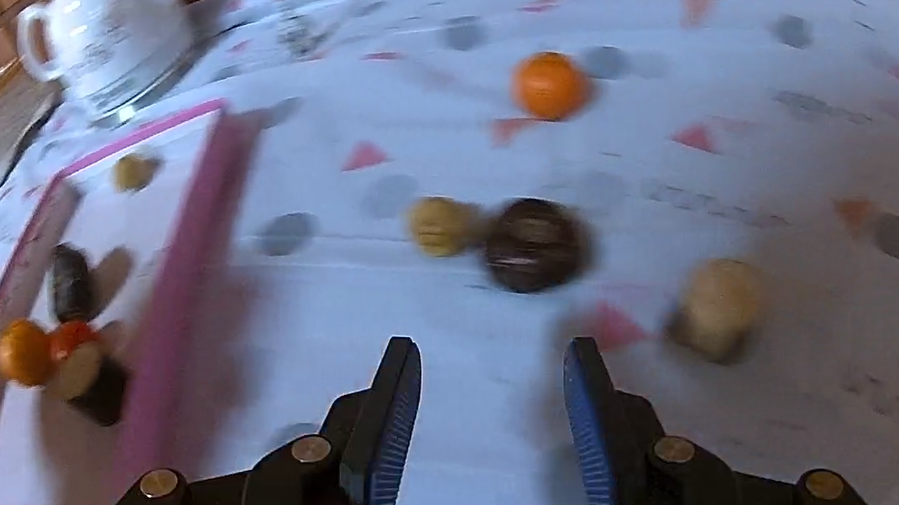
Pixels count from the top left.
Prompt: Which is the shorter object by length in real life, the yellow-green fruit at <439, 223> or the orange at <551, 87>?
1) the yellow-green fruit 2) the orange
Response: 1

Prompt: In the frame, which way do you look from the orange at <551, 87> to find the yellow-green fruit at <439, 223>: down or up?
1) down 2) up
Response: 1

